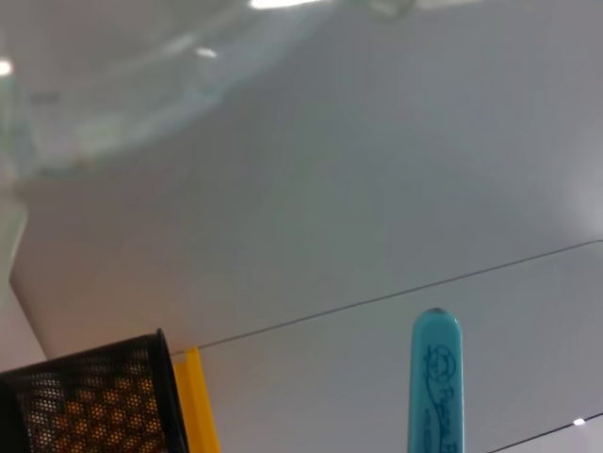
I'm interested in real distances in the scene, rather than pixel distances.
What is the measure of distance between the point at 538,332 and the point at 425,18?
45.7 centimetres

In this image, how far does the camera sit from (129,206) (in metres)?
0.44

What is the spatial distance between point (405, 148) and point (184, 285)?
0.22 meters

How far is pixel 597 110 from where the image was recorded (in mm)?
523

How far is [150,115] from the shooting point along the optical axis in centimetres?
40.3

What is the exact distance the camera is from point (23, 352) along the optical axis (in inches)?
17.22

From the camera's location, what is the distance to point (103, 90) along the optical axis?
0.38 m

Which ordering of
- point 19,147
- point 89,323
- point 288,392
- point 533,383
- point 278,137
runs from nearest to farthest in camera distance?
point 19,147
point 278,137
point 89,323
point 288,392
point 533,383

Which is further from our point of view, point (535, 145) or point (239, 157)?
point (535, 145)

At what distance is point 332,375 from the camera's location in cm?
64.4

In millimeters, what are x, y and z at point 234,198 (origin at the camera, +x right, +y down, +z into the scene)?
(-49, -24, 464)

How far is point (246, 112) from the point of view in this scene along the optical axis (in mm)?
422

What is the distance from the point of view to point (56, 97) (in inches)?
14.87

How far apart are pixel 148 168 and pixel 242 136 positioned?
0.07 m

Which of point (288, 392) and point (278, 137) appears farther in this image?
point (288, 392)

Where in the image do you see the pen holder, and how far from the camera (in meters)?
(89,401), 0.318 meters

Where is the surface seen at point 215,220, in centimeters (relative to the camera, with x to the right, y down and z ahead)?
(-6.6, -0.7, 47.1)

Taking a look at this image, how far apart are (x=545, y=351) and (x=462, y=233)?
284 millimetres
